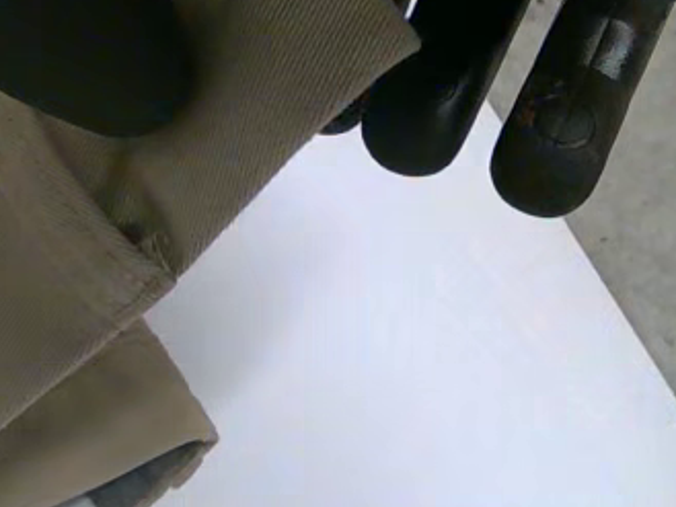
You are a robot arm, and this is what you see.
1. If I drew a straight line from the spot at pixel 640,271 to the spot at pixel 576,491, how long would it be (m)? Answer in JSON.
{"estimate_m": 0.238}
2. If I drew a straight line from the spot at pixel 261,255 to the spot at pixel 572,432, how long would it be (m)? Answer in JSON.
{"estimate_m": 0.252}
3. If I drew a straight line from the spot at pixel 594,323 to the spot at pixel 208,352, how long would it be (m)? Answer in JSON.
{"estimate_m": 0.384}
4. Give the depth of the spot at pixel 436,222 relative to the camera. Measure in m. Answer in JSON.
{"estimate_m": 0.497}
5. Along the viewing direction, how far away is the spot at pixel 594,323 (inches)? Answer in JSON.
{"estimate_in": 24.1}
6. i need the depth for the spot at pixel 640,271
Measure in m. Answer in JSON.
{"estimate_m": 0.654}
